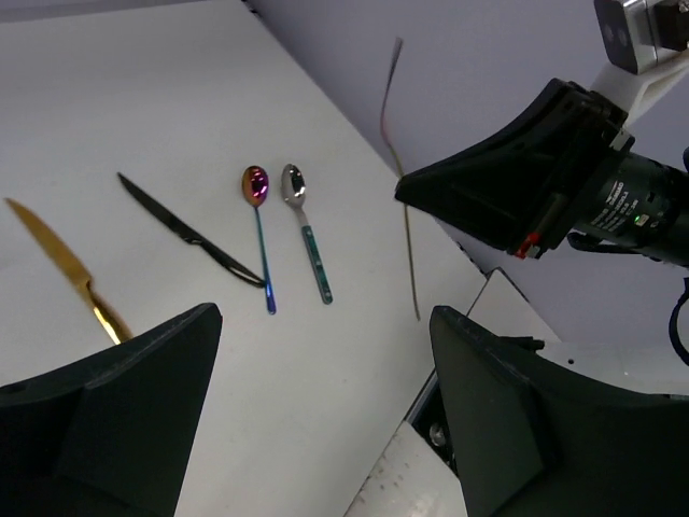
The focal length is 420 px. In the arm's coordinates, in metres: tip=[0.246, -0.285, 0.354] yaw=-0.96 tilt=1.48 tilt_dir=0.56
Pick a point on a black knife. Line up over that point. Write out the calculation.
Black knife: pixel (185, 232)
Where the gripper would land: (152, 452)
Error right in the picture ≈ -0.021 m (measured in the arm's xy plane; from this camera angle, the point appears right of the landing spot)
Error up in the picture ≈ 0.240 m
Picture right, in the arm's axes = (cos(yaw), sin(yaw)) = (cos(-0.96), sin(-0.96)) = (0.574, -0.819)
Picture up, in the arm's axes = (-sin(yaw), cos(yaw)) = (0.819, 0.574)
Move = error right * picture right + error up * picture up = -0.021 * (0.574, -0.819) + 0.240 * (0.819, 0.574) = (0.185, 0.155) m
Goal = tip + move = (0.246, -0.285) + (0.185, 0.155) = (0.431, -0.130) m
Length of the move = sqrt(0.185^2 + 0.155^2) = 0.241 m
Lined up to begin with (within 0.02 m)? 0.241 >= 0.02, so no
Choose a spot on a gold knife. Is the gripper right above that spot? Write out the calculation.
Gold knife: pixel (54, 247)
Where the gripper would land: (152, 452)
Error right in the picture ≈ -0.140 m
Error up in the picture ≈ 0.177 m
Picture right, in the arm's axes = (cos(yaw), sin(yaw)) = (cos(-0.96), sin(-0.96)) = (0.574, -0.819)
Picture up, in the arm's axes = (-sin(yaw), cos(yaw)) = (0.819, 0.574)
Move = error right * picture right + error up * picture up = -0.140 * (0.574, -0.819) + 0.177 * (0.819, 0.574) = (0.065, 0.216) m
Goal = tip + move = (0.246, -0.285) + (0.065, 0.216) = (0.311, -0.069) m
Length of the move = sqrt(0.065^2 + 0.216^2) = 0.226 m
Lined up (within 0.02 m)? 0.226 >= 0.02, so no
